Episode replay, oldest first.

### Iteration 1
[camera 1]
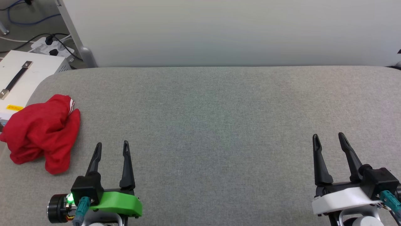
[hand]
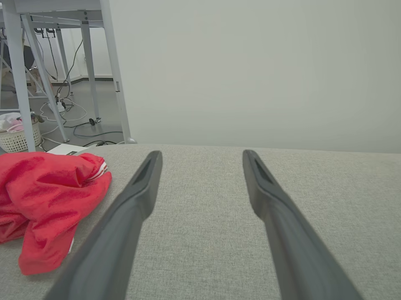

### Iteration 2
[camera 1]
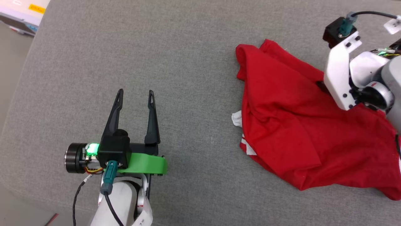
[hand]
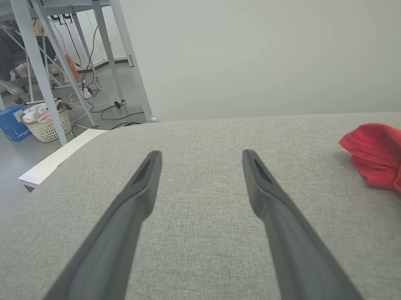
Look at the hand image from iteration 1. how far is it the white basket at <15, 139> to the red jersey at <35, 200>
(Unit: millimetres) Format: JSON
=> {"value_mm": 1255}
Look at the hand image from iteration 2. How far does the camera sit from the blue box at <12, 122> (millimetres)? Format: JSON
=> {"value_mm": 1222}
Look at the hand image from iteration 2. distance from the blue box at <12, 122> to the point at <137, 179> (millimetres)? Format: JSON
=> {"value_mm": 1645}
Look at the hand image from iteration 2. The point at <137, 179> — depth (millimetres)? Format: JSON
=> {"value_mm": 86}
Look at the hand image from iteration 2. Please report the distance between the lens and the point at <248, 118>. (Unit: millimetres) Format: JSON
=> {"value_mm": 399}
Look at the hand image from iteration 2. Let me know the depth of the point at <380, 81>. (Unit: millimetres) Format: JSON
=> {"value_mm": 501}
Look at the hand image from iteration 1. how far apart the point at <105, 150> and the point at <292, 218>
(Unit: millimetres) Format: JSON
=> {"value_mm": 470}
